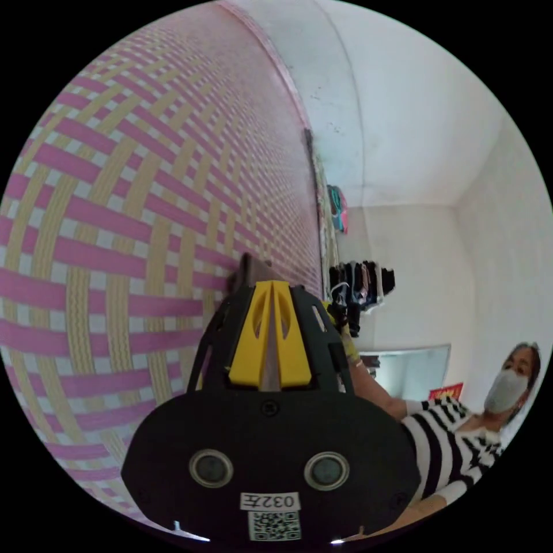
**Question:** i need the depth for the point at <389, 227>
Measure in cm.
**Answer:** It's 180.7cm away.

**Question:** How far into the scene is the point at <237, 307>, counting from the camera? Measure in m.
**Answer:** It's roughly 0.094m from the lens.

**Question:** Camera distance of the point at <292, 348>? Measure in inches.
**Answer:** Roughly 2.9in from the viewpoint.

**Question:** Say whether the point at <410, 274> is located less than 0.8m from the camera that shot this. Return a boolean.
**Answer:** false

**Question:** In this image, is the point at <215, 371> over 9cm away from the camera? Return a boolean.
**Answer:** false

